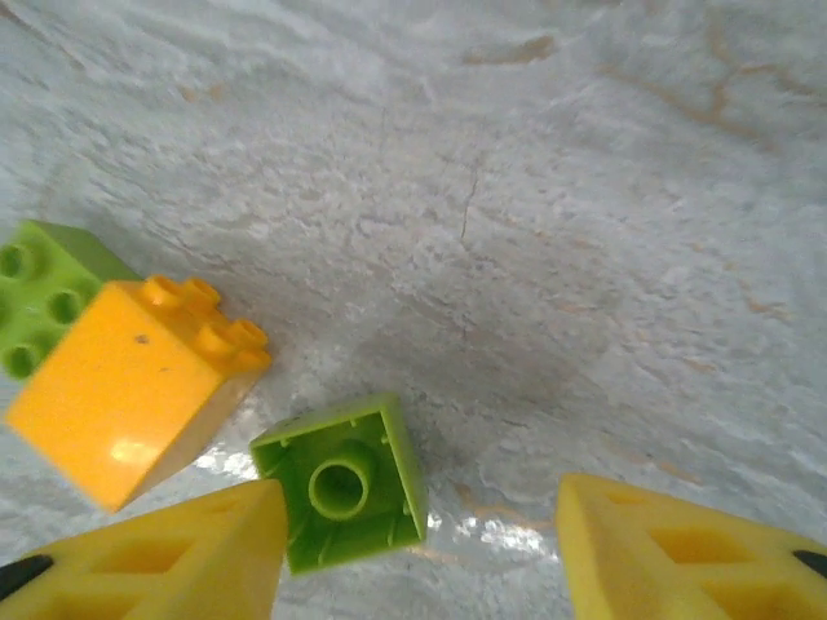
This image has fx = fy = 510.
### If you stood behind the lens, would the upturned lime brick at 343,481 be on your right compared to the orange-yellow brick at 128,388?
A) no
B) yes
B) yes

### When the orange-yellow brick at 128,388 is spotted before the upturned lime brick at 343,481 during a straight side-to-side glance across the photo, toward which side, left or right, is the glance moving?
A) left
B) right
B) right

